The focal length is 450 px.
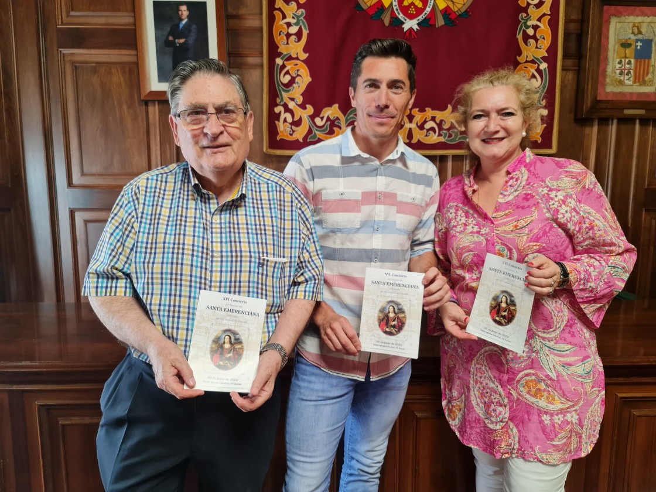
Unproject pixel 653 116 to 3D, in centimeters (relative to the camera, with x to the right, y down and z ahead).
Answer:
(193, -77, 266)

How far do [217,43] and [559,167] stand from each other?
202 cm

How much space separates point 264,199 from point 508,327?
0.72 metres

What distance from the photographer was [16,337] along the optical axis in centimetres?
167

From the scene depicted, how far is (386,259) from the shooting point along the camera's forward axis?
1315 mm

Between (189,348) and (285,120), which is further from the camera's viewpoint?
(285,120)

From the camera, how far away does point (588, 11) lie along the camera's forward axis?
2533mm

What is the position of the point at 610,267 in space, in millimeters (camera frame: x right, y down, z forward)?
(750, 58, 1194)

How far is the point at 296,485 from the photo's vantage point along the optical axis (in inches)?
50.9

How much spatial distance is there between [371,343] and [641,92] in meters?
2.49

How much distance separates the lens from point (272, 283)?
3.59 ft

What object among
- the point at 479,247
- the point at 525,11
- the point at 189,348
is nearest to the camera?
the point at 189,348

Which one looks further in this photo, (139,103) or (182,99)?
(139,103)

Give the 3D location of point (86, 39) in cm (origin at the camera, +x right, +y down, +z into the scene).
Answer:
(-139, -119, 259)

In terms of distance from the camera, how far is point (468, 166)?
1.40m

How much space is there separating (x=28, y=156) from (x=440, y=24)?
2.53 metres

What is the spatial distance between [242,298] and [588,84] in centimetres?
255

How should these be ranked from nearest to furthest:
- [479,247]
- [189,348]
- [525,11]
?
[189,348] → [479,247] → [525,11]

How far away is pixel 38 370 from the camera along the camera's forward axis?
1.45 m

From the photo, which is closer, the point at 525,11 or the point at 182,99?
the point at 182,99

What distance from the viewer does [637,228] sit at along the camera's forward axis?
2.80 m

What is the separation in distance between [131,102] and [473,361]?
2396 millimetres

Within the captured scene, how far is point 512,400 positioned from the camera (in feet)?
4.07
